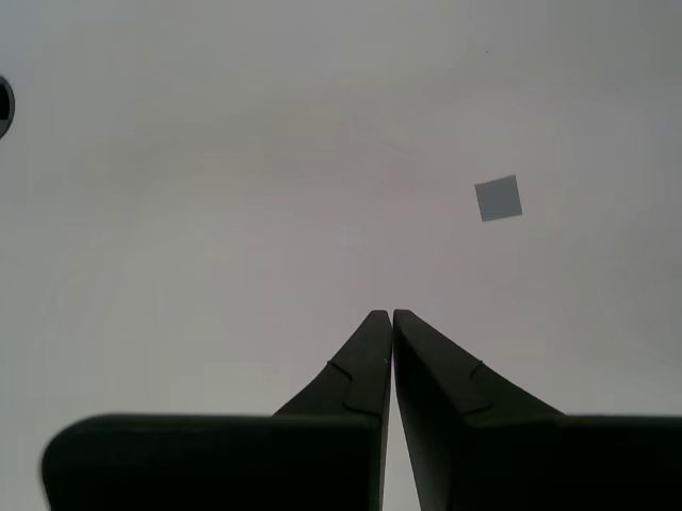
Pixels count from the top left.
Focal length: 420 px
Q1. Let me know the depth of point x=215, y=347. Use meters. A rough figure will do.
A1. roughly 0.28m

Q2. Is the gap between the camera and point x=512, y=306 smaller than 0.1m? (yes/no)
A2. no

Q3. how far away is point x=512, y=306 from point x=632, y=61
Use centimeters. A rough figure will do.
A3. roughly 14cm

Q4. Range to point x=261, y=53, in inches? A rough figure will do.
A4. roughly 11in

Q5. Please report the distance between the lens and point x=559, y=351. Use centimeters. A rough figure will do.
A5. roughly 22cm

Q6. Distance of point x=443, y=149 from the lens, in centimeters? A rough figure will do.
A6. roughly 24cm

